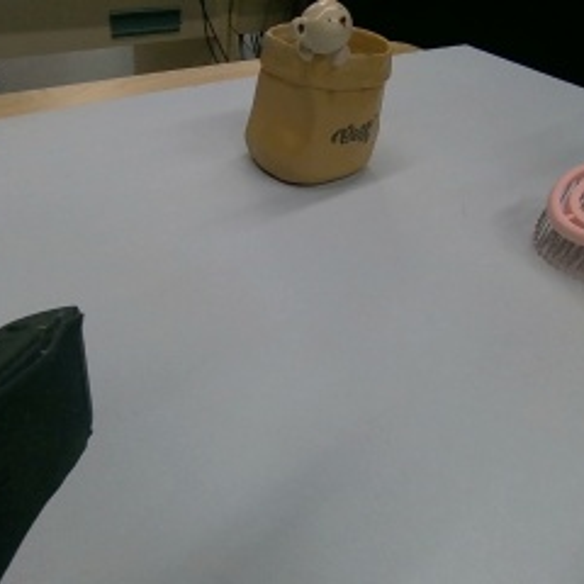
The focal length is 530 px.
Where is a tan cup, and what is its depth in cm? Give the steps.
Position in the image: (312, 125)
Endpoints: (302, 184), (326, 57)
Size in pixels = √((326 − 302)² + (184 − 57)²) = 129 px
True size ≈ 7.2 cm
Depth = focal length × true size / size in pixels = 530 × 7.2 / 129 = 29.6 cm
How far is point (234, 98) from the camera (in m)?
0.431
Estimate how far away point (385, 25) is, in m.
1.387
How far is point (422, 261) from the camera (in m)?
0.280
